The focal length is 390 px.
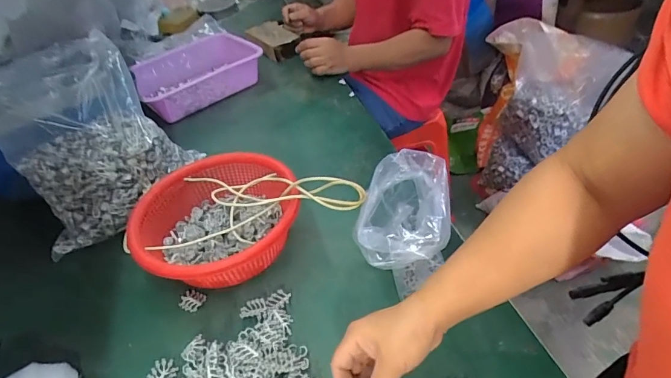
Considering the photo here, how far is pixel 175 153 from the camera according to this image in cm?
69.3

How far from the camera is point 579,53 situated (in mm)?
1119

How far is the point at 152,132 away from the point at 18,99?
0.172 meters

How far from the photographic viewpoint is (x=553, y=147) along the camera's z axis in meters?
1.219

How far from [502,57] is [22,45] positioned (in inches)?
58.71

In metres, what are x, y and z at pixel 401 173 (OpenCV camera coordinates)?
(0.086, -0.020, 0.510)

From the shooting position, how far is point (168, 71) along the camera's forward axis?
3.375ft

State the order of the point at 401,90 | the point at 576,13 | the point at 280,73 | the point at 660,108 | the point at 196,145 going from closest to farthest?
1. the point at 660,108
2. the point at 196,145
3. the point at 280,73
4. the point at 401,90
5. the point at 576,13

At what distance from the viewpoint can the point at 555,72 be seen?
125.3 cm

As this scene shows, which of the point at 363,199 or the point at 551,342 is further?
the point at 551,342

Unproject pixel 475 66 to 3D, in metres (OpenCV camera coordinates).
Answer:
(0.551, -0.482, 1.536)

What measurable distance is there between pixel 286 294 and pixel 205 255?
0.124 m

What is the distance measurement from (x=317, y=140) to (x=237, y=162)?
0.187m

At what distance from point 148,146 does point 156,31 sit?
2.824ft

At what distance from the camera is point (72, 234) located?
0.629 m

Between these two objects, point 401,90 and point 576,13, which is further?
point 576,13

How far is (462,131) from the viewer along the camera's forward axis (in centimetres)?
157.8

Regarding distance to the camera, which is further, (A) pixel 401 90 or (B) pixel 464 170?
(B) pixel 464 170

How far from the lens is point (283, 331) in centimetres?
47.2

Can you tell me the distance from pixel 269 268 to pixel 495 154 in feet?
3.485

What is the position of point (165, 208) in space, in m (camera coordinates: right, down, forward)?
(-0.267, 0.031, 0.627)

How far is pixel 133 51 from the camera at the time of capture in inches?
43.65

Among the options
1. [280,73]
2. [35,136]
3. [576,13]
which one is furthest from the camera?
[576,13]
